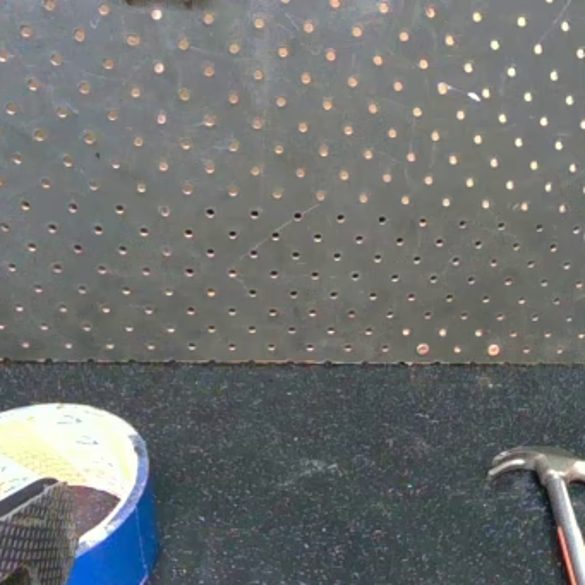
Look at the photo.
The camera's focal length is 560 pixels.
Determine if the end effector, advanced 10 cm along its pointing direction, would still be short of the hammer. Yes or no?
Yes.
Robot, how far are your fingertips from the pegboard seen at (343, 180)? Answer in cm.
Approx. 25.1 cm.
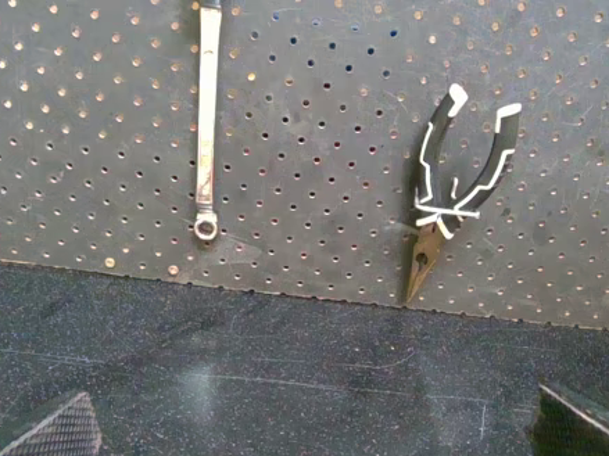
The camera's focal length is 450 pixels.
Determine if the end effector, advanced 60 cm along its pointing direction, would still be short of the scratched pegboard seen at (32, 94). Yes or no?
No.
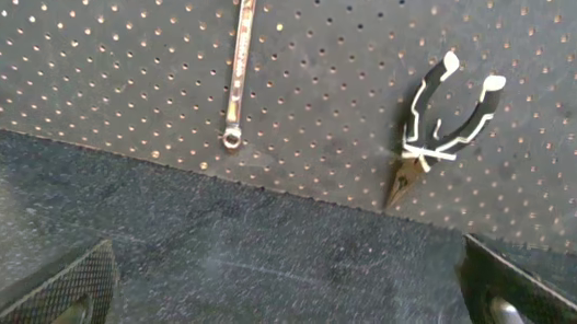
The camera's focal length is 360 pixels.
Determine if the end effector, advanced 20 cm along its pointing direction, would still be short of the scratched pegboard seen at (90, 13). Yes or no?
Yes.
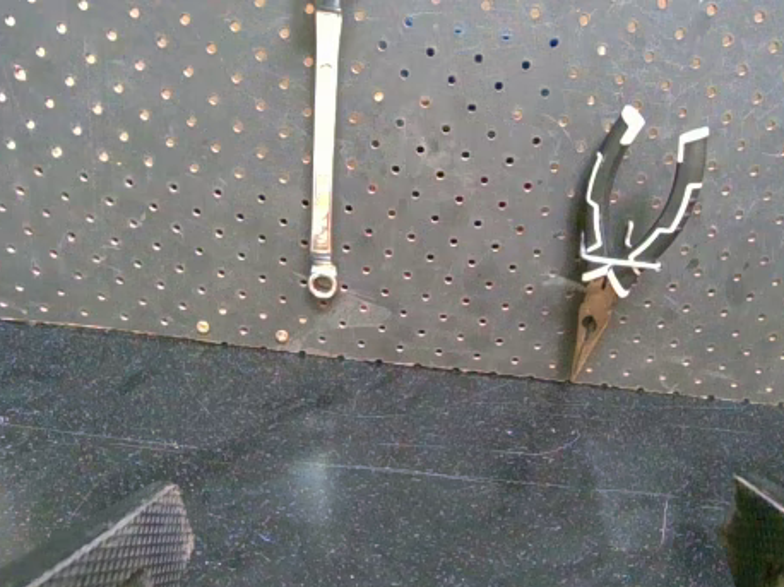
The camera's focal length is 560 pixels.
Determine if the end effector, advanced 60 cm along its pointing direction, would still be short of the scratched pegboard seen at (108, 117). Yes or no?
No.
